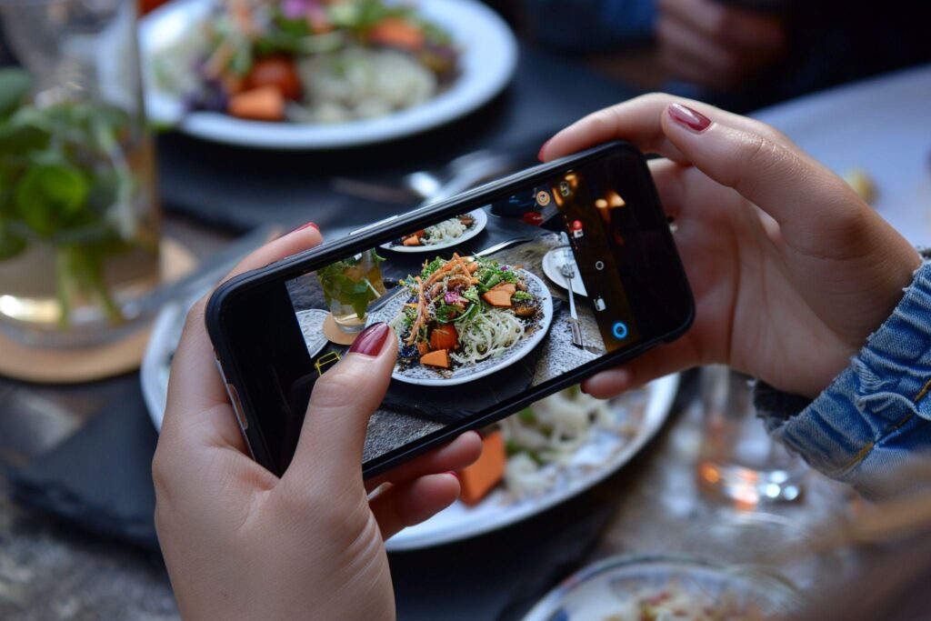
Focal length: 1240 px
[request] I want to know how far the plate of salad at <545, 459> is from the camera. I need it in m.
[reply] 0.626
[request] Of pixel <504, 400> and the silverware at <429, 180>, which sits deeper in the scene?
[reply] silverware at <429, 180>
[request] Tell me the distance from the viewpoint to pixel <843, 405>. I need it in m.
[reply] 0.558
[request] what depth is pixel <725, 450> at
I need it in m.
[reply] 0.637
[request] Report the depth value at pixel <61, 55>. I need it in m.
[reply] 0.697
